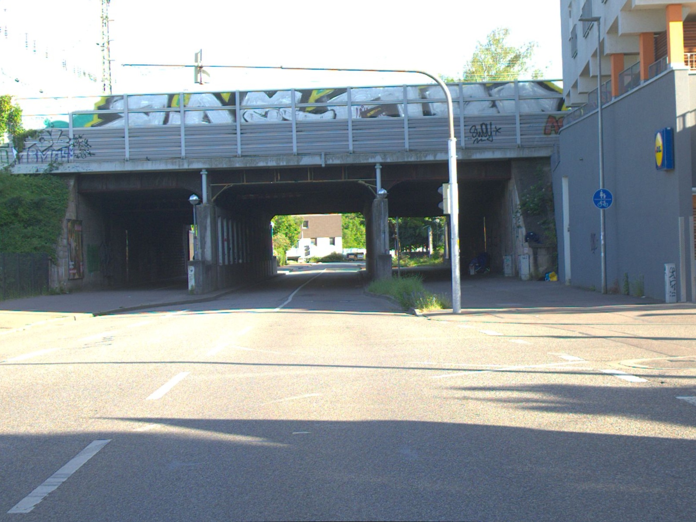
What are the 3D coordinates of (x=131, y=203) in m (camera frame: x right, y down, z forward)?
(-11.31, -2.98, 77.67)

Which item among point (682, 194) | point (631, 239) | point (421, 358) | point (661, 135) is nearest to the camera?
point (421, 358)

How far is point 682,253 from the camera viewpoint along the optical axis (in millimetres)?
36763

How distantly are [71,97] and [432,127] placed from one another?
16.3 m

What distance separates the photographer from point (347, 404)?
14267 millimetres

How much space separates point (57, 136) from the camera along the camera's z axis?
2633 inches

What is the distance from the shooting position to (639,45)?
43.2 meters

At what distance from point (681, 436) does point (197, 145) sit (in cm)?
5639

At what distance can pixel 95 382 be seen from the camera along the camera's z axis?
57.7ft

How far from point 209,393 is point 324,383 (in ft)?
4.68

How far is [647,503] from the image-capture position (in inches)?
343

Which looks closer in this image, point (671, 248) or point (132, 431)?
point (132, 431)

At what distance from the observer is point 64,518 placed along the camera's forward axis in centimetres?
859

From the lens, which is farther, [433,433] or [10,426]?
[10,426]

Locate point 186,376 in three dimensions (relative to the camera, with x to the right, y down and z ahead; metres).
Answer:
(-1.93, 1.38, 17.82)

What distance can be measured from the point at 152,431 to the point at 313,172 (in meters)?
56.4

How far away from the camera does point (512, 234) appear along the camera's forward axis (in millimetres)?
75560

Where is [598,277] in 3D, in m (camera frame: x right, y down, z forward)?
(8.31, 0.55, 49.42)

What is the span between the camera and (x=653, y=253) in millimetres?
40548

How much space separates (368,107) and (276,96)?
4.18 meters

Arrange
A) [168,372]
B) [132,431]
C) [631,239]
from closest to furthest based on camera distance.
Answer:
[132,431] → [168,372] → [631,239]

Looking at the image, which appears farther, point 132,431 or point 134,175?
point 134,175

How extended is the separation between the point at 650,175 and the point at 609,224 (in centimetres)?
669
